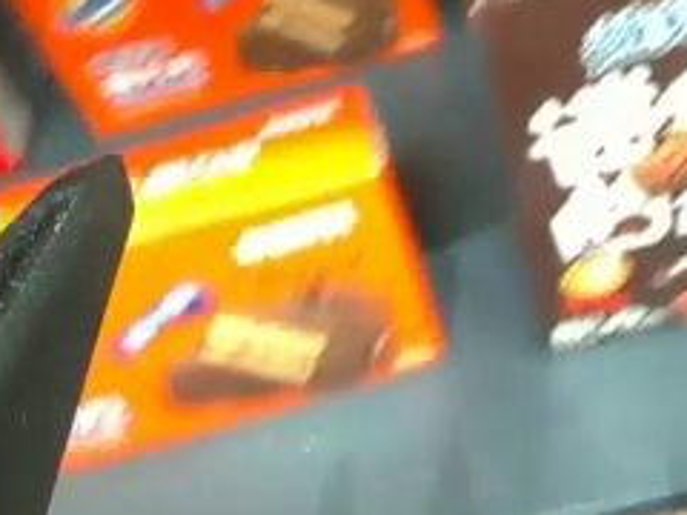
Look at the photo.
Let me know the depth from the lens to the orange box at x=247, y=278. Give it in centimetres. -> ~28.7 centimetres
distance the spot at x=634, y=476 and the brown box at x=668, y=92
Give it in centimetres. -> ~12.3 centimetres
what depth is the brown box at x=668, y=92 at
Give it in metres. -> ~0.241 metres
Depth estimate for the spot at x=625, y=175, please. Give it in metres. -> ~0.263 metres
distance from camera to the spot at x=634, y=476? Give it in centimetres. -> ~29.0 centimetres
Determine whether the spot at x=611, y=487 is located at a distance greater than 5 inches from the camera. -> yes
